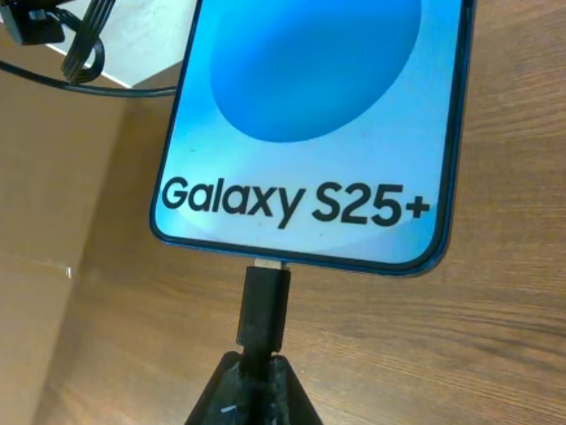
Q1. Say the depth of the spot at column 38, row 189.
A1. 786 mm

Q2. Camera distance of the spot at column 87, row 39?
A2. 194 mm

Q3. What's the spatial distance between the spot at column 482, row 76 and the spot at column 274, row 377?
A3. 369 mm

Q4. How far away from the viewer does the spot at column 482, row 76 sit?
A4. 370 mm

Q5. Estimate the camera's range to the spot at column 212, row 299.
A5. 518 mm

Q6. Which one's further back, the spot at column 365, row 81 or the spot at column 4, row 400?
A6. The spot at column 4, row 400

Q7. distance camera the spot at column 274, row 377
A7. 78 mm

